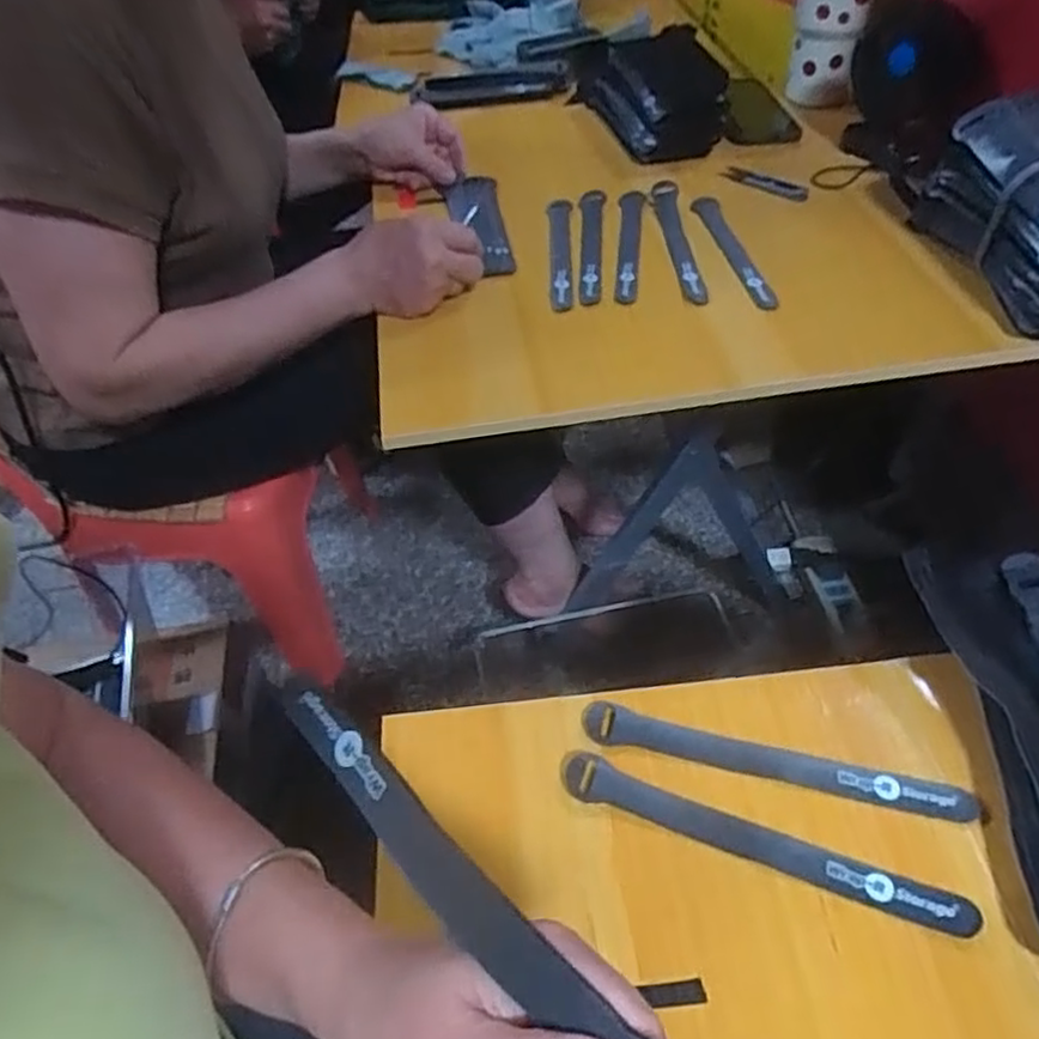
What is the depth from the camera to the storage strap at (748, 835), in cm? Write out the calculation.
Edge pixels: (562, 769), (981, 929)
Real size parallel to the image plane: about 22.3 cm
Size in pixels = sqrt((981 - 562)^2 + (929 - 769)^2) = 449 px
Focal length: about 790 px
Depth = focal length * real size / size in pixels = 790 * 22.3 / 449 = 39.2 cm
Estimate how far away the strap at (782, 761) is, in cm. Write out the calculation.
Edge pixels: (582, 718), (982, 813)
Real size parallel to the image plane: about 21.9 cm
Size in pixels = sqrt((982 - 582)^2 + (813 - 718)^2) = 411 px
Depth = focal length * real size / size in pixels = 790 * 21.9 / 411 = 42.1 cm
